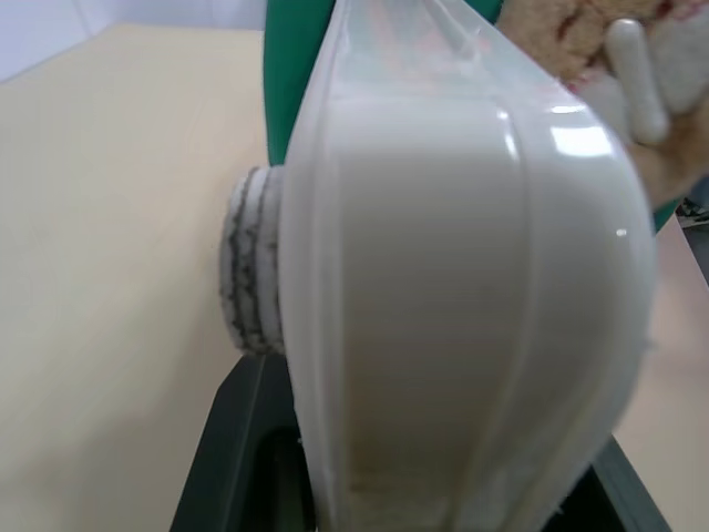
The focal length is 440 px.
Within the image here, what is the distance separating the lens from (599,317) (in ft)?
0.197

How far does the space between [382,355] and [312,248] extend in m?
0.018

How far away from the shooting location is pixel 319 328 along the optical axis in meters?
0.060

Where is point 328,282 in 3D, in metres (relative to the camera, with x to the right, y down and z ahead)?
(-0.003, 0.002, 0.059)

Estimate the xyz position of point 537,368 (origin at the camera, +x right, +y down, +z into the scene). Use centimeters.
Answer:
(2.6, 1.4, 6.2)

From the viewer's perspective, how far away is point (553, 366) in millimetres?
62

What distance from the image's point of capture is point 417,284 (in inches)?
2.38

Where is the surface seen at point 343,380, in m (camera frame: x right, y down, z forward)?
(-0.001, 0.016, 0.061)

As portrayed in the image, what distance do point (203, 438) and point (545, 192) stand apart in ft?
0.196

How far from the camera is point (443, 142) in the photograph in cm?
6.2

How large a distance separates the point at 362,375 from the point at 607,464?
0.041 metres

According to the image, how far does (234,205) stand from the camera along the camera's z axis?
66 mm

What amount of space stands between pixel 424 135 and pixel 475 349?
0.103 ft

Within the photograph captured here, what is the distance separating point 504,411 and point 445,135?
0.134 ft

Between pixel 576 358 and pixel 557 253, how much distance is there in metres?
0.015

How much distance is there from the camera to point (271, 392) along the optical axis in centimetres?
6.7

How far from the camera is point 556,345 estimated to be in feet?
0.201

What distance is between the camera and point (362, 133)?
61 mm
